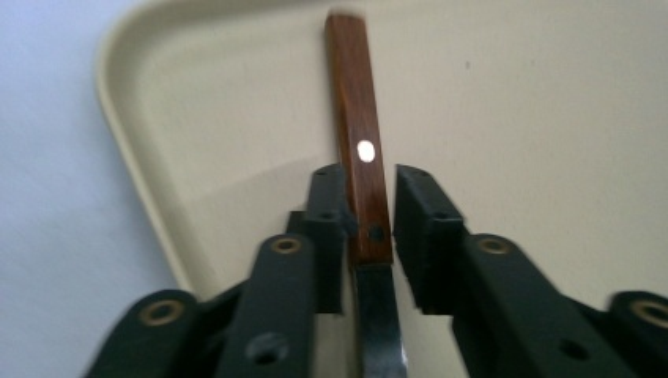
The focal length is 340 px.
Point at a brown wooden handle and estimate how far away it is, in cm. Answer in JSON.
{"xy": [369, 248], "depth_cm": 9.8}
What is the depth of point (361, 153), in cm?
10.4
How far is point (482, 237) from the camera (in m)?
0.07
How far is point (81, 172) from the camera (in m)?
0.10
